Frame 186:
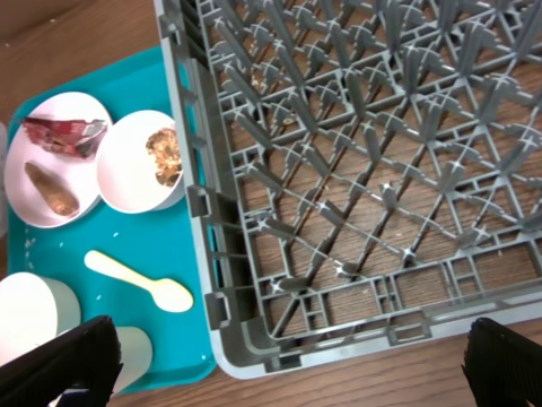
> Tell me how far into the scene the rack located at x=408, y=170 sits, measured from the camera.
Roughly 13.6 inches
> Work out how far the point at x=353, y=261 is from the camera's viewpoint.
Roughly 14.3 inches
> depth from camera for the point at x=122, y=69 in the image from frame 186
Roughly 20.1 inches
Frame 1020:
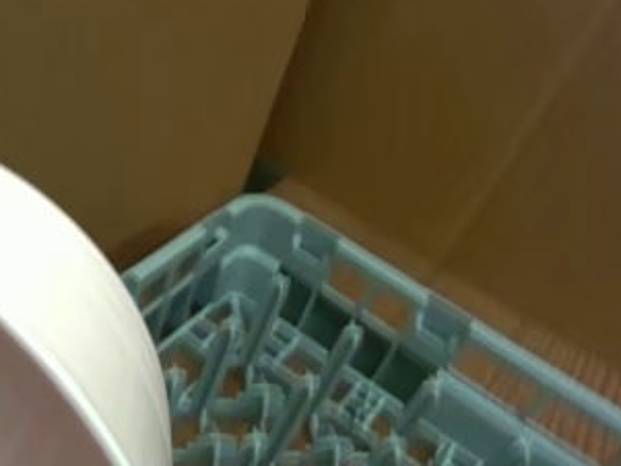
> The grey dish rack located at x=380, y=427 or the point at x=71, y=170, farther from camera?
The grey dish rack located at x=380, y=427
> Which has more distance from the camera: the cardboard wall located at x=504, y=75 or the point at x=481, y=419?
The cardboard wall located at x=504, y=75
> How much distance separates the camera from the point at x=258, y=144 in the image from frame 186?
Roughly 16.2 inches
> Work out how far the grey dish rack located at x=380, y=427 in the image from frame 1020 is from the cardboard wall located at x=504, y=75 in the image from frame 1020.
Roughly 10.9 inches
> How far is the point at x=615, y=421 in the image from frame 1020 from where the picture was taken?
Roughly 16.1 inches
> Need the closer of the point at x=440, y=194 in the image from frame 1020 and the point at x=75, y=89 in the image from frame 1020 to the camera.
The point at x=75, y=89 in the image from frame 1020
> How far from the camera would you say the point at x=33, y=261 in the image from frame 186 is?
Roughly 20.1 inches
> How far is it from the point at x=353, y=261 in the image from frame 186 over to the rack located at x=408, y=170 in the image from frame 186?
Roughly 4.1 inches
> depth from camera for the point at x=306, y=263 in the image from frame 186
Roughly 14.9 inches
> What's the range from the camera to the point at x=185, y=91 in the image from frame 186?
Roughly 14.6 inches
